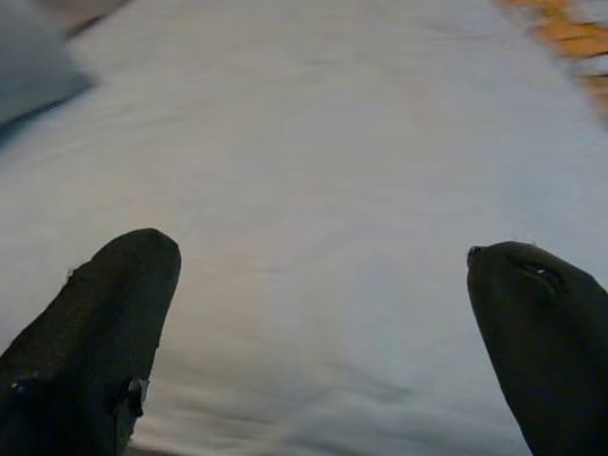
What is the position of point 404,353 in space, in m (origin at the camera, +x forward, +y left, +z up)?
(0.321, -0.069, -0.086)

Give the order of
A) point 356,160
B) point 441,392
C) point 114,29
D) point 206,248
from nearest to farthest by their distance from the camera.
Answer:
1. point 441,392
2. point 206,248
3. point 356,160
4. point 114,29

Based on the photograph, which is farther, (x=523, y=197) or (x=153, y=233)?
(x=523, y=197)

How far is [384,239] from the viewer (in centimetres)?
38.6

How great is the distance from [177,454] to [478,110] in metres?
0.466

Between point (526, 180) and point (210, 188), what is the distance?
0.296 metres

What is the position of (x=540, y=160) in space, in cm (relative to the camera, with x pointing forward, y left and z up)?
(45.9, -23.2, 6.7)

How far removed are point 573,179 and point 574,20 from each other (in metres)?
0.444

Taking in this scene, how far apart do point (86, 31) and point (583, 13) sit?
2.741 ft

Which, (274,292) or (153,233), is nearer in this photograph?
(153,233)

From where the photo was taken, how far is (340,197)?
427 mm

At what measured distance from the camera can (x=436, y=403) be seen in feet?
1.005

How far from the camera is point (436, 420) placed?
0.996 feet

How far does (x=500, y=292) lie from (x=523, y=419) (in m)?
0.022

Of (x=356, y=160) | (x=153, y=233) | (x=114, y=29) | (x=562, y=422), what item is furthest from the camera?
(x=114, y=29)

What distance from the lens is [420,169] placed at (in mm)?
456

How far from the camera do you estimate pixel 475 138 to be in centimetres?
49.3

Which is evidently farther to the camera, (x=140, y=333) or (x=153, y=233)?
(x=153, y=233)

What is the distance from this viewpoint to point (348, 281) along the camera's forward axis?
1.174 ft

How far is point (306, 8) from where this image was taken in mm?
865

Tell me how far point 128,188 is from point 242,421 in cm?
24.6

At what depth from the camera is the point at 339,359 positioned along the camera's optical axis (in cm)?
32.4

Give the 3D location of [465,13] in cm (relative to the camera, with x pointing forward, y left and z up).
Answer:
(81.7, -28.4, 37.9)
